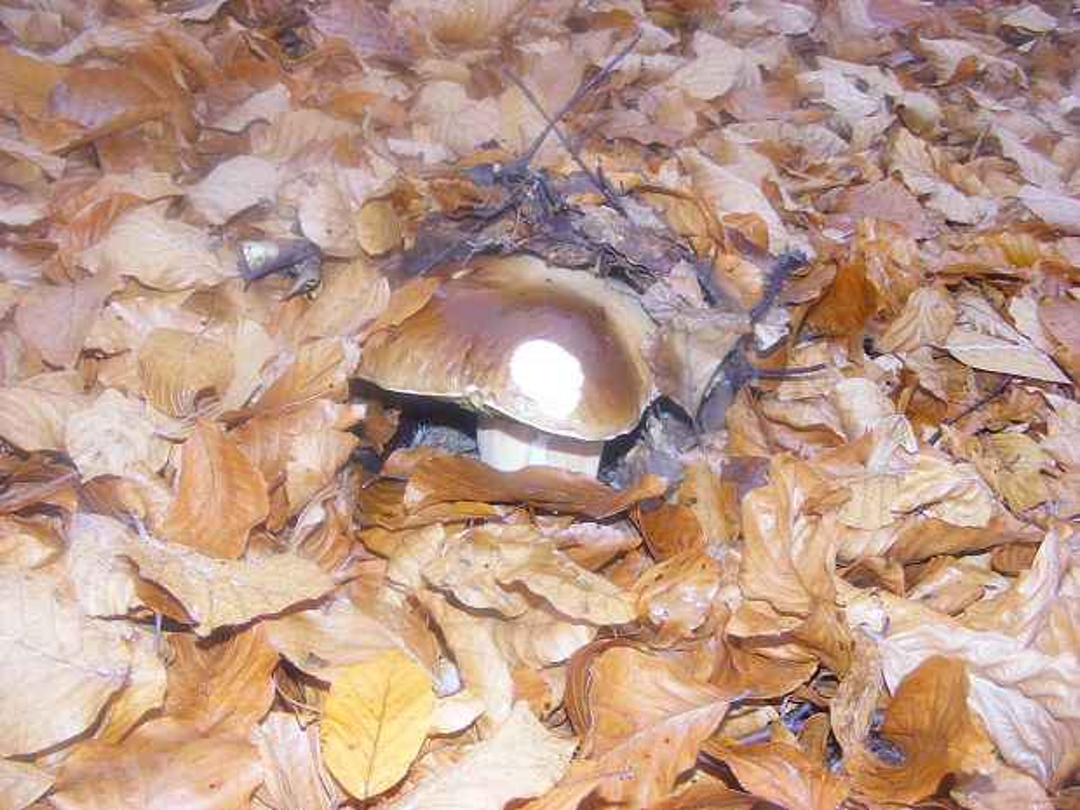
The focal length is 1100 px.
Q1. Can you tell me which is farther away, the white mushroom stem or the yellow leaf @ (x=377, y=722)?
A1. the white mushroom stem

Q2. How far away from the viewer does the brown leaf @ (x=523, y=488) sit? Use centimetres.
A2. 42.9 centimetres

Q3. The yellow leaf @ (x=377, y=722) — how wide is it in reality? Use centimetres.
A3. 3.3 centimetres

